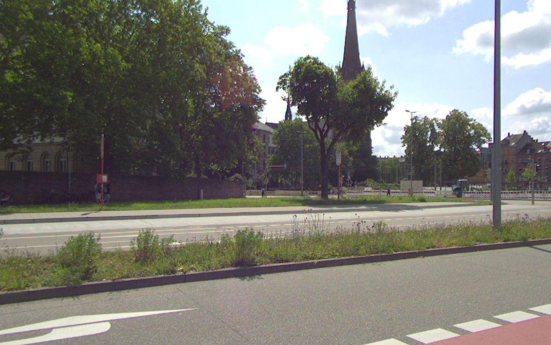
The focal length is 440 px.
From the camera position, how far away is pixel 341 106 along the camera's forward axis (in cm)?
3198

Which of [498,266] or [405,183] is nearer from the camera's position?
[498,266]

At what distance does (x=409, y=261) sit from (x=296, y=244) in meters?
2.07

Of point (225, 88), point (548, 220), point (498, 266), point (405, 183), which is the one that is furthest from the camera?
point (405, 183)

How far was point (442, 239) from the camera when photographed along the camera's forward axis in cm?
1001

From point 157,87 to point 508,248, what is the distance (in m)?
27.7

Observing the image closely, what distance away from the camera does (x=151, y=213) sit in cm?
1949

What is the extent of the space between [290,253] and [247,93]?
39973 millimetres

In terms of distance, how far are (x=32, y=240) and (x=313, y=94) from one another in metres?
25.6

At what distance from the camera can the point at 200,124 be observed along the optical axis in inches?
1656

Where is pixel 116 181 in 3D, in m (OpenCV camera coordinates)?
(-13.68, 0.69, 37.07)

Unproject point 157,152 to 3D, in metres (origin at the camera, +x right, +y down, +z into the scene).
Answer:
(-10.65, -1.75, 39.09)

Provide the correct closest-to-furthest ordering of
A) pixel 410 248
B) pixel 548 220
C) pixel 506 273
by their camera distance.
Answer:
pixel 506 273
pixel 410 248
pixel 548 220

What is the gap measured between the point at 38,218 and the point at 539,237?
16992 millimetres

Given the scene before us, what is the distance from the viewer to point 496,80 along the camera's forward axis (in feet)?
41.3

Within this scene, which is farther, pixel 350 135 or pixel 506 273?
pixel 350 135

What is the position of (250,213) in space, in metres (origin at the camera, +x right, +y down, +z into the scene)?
(-1.22, 1.89, 21.01)

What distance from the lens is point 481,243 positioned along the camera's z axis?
33.5ft

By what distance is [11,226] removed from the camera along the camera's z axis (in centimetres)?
1482

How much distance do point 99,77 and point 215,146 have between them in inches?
597

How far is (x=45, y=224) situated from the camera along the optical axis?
15534 millimetres

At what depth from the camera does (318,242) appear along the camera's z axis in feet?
27.2

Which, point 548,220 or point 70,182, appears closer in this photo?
point 548,220
